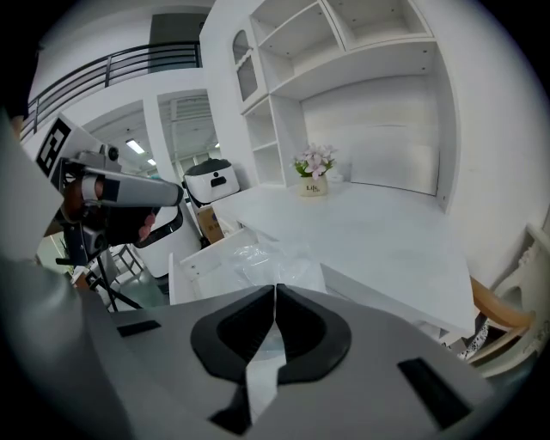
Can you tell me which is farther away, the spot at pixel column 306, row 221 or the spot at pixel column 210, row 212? the spot at pixel column 210, row 212
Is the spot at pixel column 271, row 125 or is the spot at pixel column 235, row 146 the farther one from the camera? the spot at pixel column 235, row 146
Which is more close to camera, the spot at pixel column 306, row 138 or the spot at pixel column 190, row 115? the spot at pixel column 306, row 138
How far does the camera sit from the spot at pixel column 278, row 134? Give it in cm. 57.6 cm
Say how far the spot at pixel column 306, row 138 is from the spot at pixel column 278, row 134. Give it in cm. 21.9 cm
